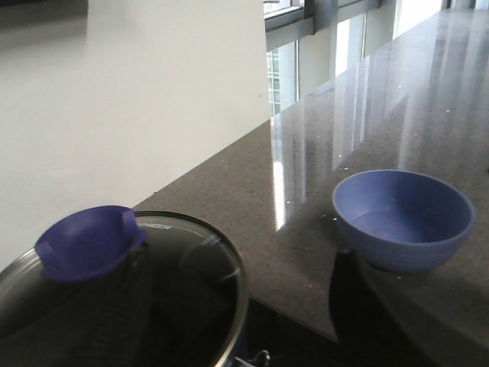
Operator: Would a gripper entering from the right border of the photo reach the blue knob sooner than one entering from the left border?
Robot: No.
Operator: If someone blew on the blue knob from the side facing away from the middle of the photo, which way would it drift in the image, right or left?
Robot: Right.
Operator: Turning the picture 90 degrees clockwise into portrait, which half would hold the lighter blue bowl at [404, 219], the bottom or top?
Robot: Bottom.
